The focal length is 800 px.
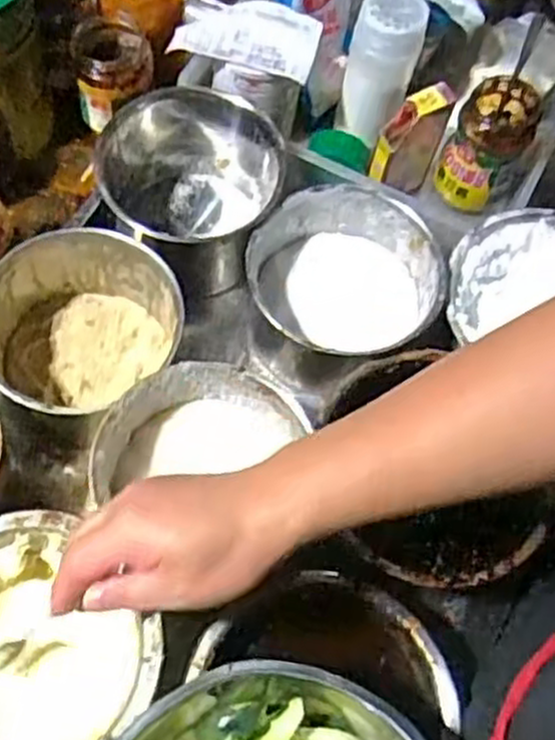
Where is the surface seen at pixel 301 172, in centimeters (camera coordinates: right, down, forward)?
(2.1, -17.9, 72.4)

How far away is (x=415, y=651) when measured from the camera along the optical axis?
0.550m

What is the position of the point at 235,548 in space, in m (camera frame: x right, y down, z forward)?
(-0.022, 0.093, 0.417)

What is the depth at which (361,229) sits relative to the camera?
0.702m

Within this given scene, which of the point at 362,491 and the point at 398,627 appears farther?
the point at 398,627

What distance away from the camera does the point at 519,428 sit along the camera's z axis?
42.0 cm

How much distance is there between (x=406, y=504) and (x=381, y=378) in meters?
0.190

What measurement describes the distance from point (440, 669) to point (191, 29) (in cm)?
54.3

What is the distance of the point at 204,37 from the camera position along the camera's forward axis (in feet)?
2.237

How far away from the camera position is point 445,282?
24.73 inches

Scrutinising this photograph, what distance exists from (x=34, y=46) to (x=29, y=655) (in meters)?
0.516

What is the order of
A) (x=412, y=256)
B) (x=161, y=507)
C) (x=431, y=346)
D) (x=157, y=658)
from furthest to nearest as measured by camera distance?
(x=412, y=256), (x=431, y=346), (x=157, y=658), (x=161, y=507)

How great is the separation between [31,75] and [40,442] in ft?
1.098

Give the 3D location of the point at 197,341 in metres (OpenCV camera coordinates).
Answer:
(-0.071, -0.025, 0.705)

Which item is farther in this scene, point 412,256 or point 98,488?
point 412,256

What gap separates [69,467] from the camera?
0.642 meters

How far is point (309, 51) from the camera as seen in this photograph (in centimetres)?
69.9

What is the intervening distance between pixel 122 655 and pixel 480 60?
0.641 metres

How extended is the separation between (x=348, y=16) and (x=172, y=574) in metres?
0.606

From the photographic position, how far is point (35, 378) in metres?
0.650

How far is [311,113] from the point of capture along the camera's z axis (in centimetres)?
80.4

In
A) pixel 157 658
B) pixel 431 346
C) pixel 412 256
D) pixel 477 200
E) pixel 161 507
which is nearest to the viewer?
pixel 161 507
